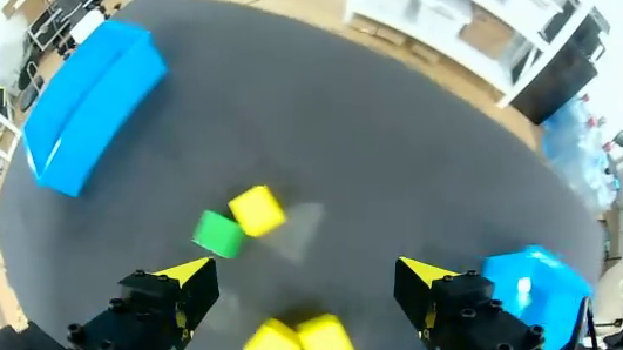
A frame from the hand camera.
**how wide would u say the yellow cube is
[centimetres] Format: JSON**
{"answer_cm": 3.5}

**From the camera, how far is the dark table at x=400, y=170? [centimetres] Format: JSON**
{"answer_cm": 23.1}

